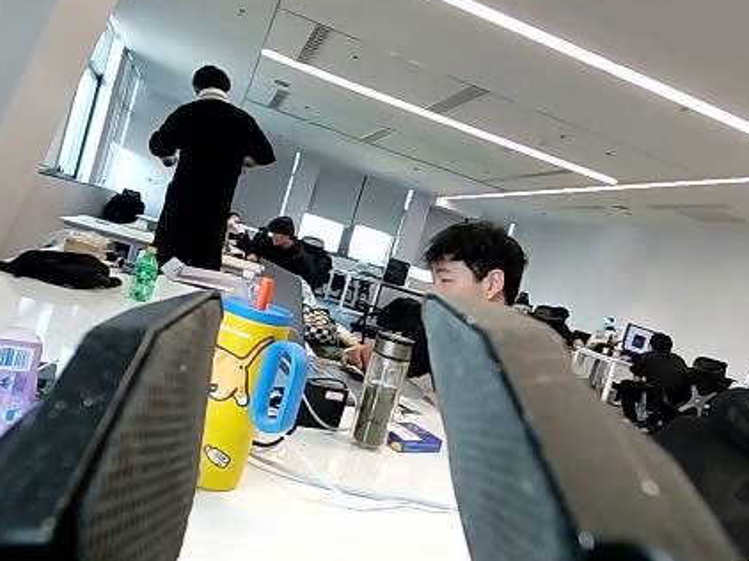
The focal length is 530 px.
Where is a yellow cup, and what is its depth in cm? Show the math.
Position in the image: (252, 347)
Edge pixels: (238, 482), (271, 306)
Size in the image = √((271 − 238)² + (482 − 306)²) = 179 px
Physical size ≈ 20.5 cm
Depth = focal length × physical size ÷ size in the image = 530 × 20.5 ÷ 179 = 60.7 cm
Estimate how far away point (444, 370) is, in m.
0.088
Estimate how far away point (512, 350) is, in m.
0.070
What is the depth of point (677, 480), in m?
0.055
